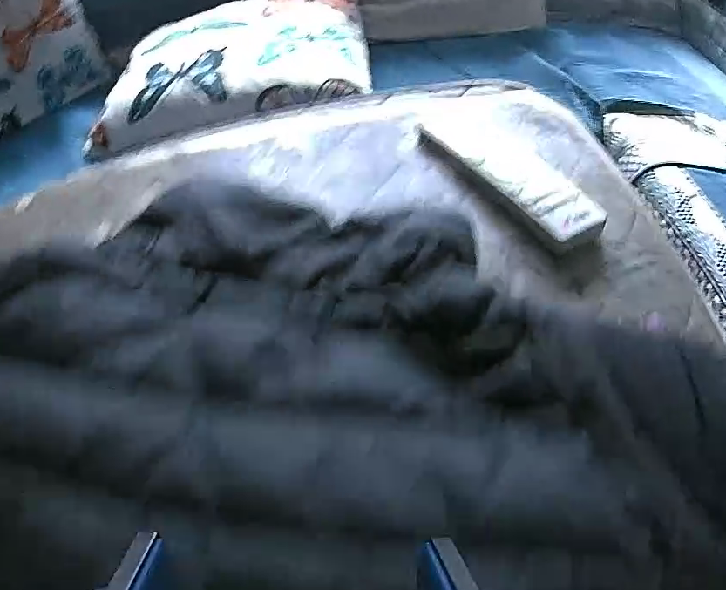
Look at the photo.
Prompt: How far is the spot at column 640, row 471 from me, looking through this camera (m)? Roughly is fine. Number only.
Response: 0.12

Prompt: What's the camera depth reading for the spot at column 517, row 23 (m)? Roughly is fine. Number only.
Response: 1.40

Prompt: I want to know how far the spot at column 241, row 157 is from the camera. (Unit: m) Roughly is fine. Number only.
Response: 0.37

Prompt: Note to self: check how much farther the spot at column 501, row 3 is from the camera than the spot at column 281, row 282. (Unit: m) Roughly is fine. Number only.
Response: 1.18

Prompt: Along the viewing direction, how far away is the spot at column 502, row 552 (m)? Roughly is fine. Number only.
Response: 0.11

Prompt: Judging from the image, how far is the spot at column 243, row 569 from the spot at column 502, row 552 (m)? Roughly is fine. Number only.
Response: 0.06

